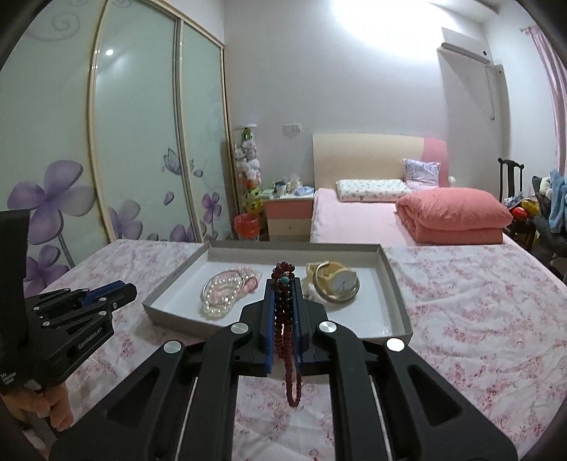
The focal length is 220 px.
If you measured straight from the yellow watch at pixel 337,283 to point 332,112 with a ruler, what would you get? No need to be exact.
=> 213 centimeters
Kindly provide the distance between point 284,66 and point 256,184. No need to be exact.
=> 134 centimeters
Does the gap between the lens and point 256,184 exceed 330 centimeters?
=> No
Guess how far the yellow watch at pixel 337,283 is from the lens. No need to be exact.
=> 28 centimeters
How far into the scene is point 256,349, counting from the camera? No need to be exact.
=> 6 centimeters
point 284,66 further from lens than point 409,228
=> Yes
